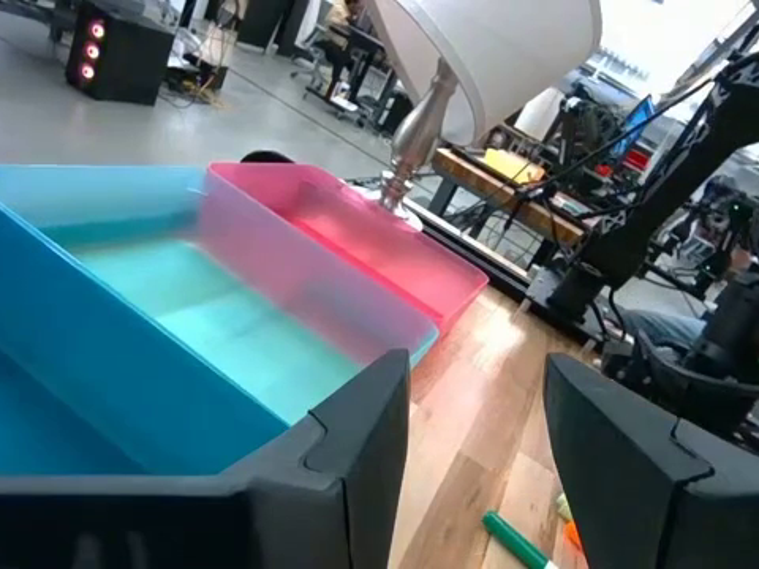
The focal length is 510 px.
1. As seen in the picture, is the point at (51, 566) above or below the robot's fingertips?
below
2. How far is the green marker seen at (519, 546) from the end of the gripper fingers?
0.258 meters
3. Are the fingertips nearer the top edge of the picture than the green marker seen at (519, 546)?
yes
